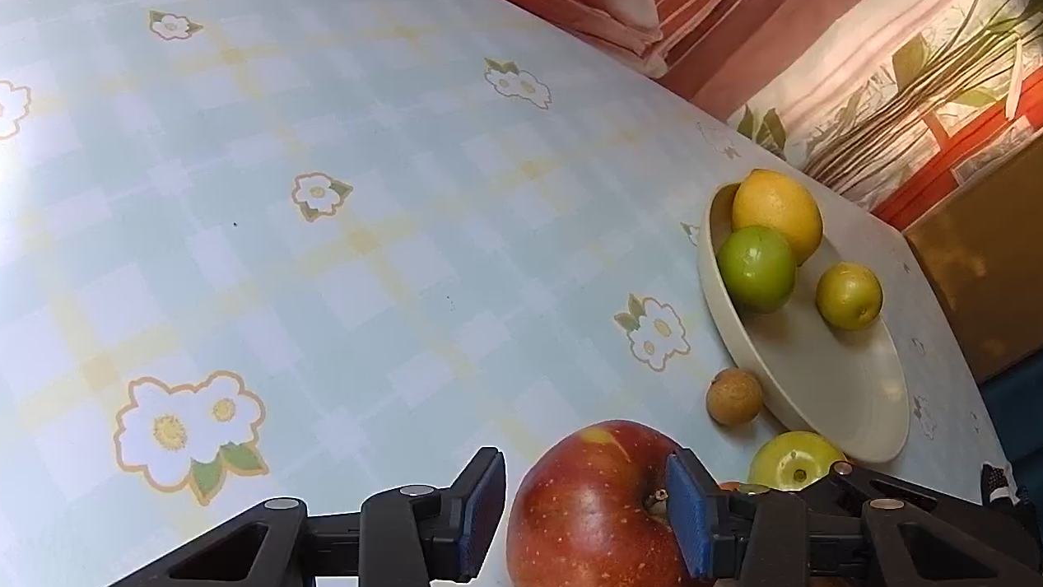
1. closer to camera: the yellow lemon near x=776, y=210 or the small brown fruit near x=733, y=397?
The small brown fruit
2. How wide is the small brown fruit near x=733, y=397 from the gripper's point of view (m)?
0.027 m
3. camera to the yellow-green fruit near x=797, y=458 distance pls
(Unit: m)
0.247 m
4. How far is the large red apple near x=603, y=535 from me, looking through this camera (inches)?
5.5 in
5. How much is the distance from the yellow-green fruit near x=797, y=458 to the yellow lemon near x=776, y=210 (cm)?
15.9 cm
